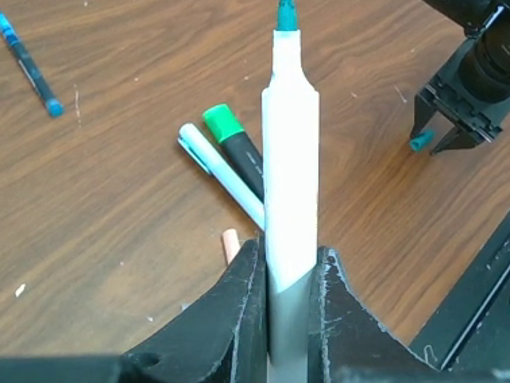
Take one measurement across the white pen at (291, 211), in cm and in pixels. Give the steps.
Real span: about 1.2 cm
Endpoints: (265, 211), (316, 211)
Apparent span = 316 - 265 = 51 px
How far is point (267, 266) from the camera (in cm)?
12.2
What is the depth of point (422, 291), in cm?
47.3
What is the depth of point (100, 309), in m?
0.37
